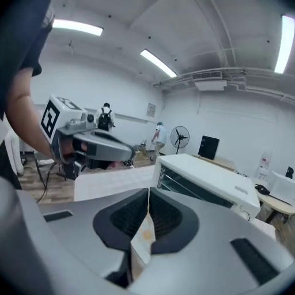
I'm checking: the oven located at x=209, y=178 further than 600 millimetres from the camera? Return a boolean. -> False
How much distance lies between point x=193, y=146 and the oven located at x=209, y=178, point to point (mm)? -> Estimated: 3085 millimetres.
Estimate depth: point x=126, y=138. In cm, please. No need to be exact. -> Approximately 342 centimetres.
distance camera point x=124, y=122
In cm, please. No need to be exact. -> That's 316 centimetres.
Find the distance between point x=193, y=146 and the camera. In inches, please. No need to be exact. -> It's about 116 inches away.
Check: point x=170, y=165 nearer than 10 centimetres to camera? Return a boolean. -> False
